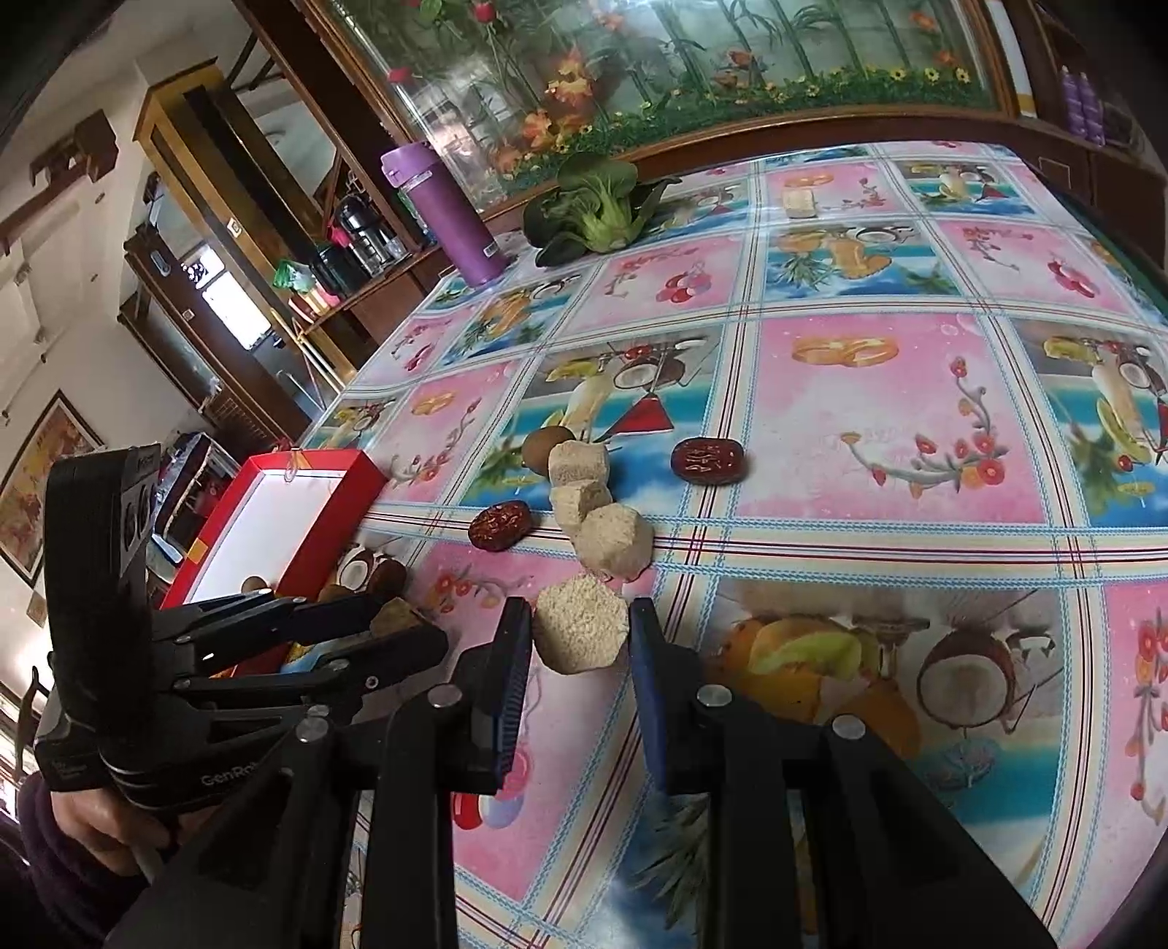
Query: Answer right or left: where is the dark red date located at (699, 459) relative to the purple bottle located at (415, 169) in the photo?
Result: right
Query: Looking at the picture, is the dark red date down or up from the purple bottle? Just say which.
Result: down
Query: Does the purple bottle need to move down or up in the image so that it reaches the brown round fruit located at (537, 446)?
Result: down
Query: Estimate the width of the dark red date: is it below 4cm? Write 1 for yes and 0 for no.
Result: 1
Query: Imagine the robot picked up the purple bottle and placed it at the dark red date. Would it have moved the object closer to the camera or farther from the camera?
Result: closer
